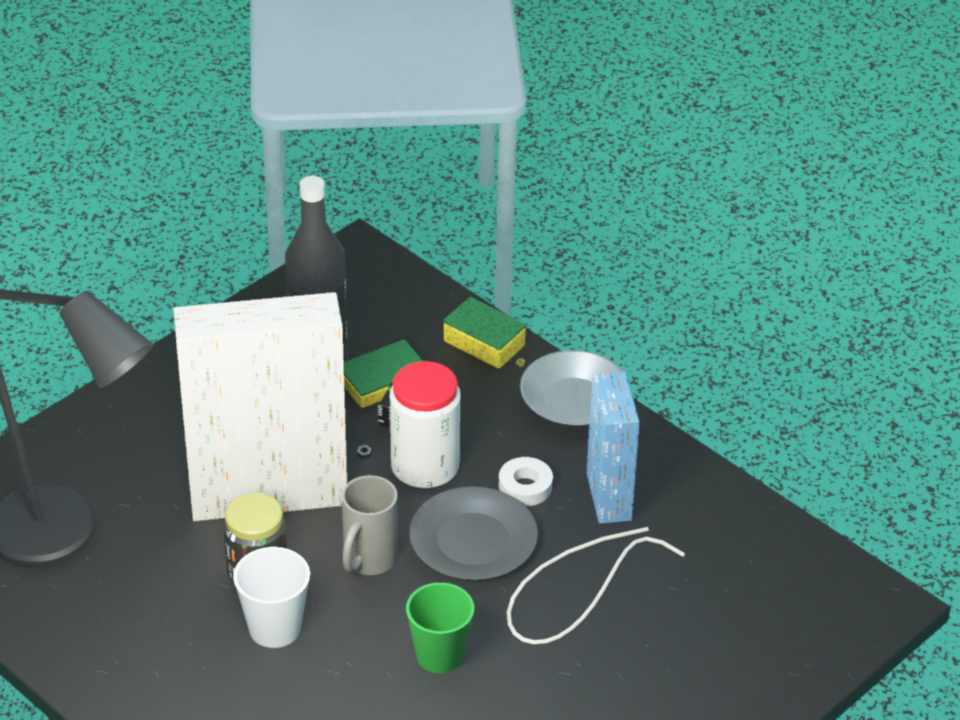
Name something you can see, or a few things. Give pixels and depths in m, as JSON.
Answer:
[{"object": "plate", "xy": [564, 385], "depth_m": 3.252}, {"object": "box", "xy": [612, 447], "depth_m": 2.987}]

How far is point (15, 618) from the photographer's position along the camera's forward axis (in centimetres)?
294.6

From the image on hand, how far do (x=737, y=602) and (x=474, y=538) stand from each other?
1.081ft

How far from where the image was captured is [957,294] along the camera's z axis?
435.3cm

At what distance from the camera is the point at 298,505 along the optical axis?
3.078m

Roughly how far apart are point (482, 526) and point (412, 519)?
87 millimetres

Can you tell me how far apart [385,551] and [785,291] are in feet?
5.090

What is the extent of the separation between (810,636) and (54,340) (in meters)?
1.740

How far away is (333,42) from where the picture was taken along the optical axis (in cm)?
409.4

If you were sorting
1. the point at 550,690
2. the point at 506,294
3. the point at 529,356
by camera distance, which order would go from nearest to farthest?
the point at 550,690, the point at 529,356, the point at 506,294

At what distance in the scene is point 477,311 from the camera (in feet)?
10.845

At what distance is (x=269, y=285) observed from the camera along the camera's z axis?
3.397 metres

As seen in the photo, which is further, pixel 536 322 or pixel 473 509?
pixel 536 322

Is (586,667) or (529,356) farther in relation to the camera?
(529,356)

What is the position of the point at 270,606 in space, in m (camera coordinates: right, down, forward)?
(-0.240, 0.282, 2.852)

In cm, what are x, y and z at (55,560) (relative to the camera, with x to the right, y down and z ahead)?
(-51.2, 24.2, 300.2)

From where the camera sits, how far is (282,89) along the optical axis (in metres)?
3.996

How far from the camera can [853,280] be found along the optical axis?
4377 millimetres
